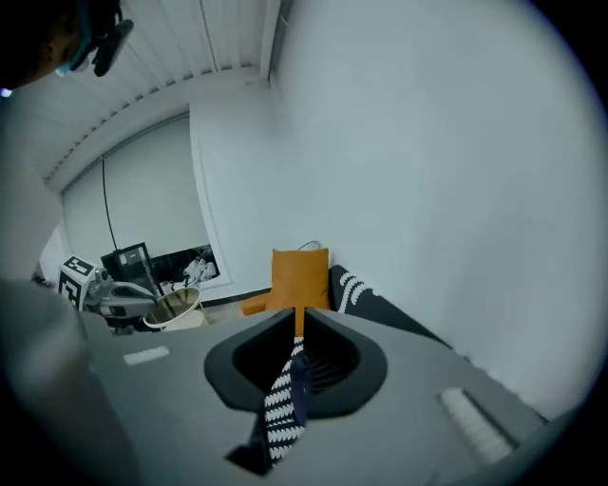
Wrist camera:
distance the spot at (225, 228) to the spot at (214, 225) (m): 0.17
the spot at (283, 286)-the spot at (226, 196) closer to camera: spot at (283, 286)
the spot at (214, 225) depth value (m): 1.82
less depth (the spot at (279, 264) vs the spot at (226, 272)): spot at (279, 264)
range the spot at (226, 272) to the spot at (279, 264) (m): 1.48
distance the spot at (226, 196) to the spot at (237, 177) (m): 0.30
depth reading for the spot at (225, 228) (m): 1.85
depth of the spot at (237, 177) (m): 1.72
